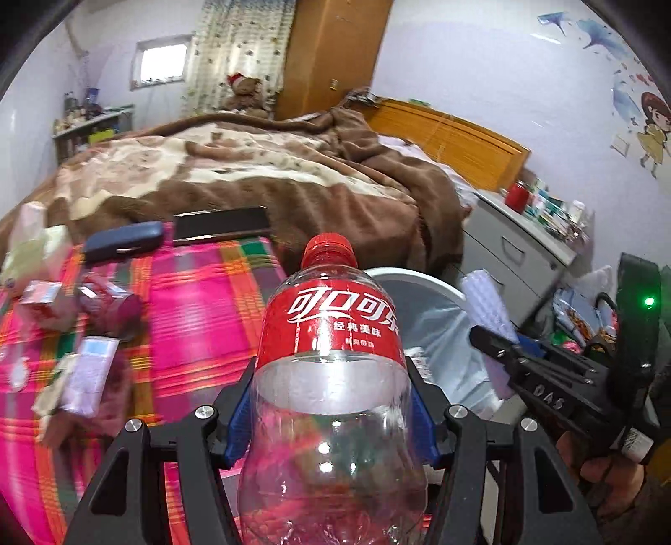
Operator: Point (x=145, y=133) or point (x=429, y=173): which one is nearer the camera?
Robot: point (x=429, y=173)
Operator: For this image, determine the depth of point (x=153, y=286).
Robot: 10.0in
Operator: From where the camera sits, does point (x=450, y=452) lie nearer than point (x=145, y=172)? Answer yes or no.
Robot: yes
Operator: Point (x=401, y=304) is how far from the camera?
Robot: 14.9in
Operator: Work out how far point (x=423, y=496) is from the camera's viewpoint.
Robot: 2.4in
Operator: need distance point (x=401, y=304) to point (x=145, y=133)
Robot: 62.4in
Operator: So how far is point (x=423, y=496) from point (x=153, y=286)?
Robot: 12.5in
